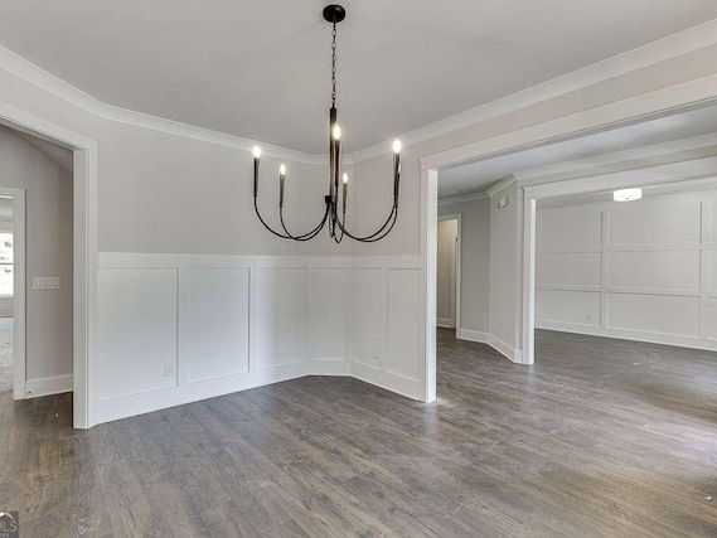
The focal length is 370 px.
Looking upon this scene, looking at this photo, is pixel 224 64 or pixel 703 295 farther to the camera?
pixel 703 295

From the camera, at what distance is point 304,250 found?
170 inches

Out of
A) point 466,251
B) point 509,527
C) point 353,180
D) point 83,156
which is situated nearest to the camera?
point 509,527

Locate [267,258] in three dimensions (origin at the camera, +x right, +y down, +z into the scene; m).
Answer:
(-1.01, -0.11, 4.01)

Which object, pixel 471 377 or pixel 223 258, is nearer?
pixel 223 258

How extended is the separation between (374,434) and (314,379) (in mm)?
1433

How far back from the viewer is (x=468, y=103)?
302 centimetres

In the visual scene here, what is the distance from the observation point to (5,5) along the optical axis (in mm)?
1772

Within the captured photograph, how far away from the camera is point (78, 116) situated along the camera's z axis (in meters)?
2.75

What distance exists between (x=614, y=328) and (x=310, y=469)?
22.4 ft

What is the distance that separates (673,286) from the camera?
6428 millimetres

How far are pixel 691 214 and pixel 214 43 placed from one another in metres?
7.49

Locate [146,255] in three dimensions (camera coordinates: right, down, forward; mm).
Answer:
(-1888, -123, 3196)

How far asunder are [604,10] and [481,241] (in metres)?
4.80

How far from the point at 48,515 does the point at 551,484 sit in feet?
9.27

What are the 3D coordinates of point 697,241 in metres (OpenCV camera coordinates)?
(5.43, -0.45, 6.20)

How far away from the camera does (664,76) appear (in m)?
2.23

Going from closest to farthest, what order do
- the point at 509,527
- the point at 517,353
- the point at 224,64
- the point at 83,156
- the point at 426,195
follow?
the point at 509,527
the point at 224,64
the point at 83,156
the point at 426,195
the point at 517,353

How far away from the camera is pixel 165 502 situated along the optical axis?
2011 millimetres

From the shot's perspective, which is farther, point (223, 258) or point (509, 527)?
point (223, 258)

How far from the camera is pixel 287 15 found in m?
1.89

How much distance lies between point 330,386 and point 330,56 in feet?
10.3

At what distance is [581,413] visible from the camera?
135 inches
